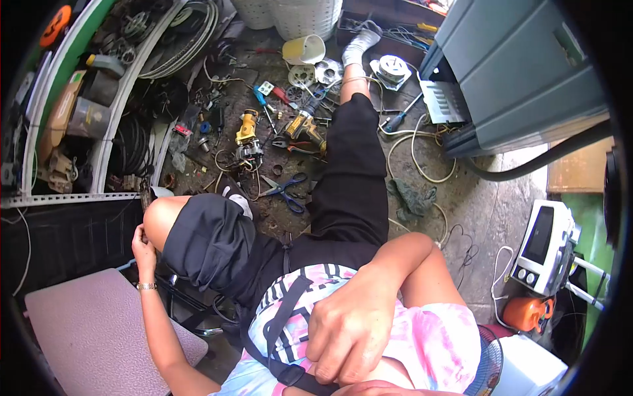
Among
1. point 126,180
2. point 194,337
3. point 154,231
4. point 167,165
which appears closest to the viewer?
point 154,231

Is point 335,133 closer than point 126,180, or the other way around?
point 335,133

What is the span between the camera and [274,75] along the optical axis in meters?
0.764

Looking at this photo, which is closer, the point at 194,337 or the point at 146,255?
the point at 146,255

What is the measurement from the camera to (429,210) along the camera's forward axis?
70.2 centimetres

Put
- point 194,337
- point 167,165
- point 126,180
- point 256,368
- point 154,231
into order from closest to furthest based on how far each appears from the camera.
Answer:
point 256,368 < point 154,231 < point 194,337 < point 126,180 < point 167,165

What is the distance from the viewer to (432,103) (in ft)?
1.919

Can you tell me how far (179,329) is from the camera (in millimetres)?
480

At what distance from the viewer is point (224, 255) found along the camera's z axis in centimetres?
37.8

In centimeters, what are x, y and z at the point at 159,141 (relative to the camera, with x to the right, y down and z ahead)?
(-72.3, -27.9, 76.5)

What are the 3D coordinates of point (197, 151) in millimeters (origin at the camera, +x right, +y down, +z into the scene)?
(-503, -211, 804)

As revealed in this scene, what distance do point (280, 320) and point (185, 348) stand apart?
509mm

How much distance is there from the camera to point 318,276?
33.5cm

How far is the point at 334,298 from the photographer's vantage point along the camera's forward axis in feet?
0.588

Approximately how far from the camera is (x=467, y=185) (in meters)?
0.677

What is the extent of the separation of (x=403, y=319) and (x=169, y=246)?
40.3 centimetres

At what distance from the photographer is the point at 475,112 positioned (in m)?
0.408

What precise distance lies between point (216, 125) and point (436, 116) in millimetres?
869

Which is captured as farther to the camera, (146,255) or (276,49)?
(276,49)

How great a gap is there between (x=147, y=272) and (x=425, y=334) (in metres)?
0.514

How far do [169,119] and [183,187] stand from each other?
1.110 feet

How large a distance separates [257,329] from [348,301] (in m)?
0.152

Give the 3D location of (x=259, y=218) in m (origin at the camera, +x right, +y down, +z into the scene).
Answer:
(-0.193, 0.076, 0.776)
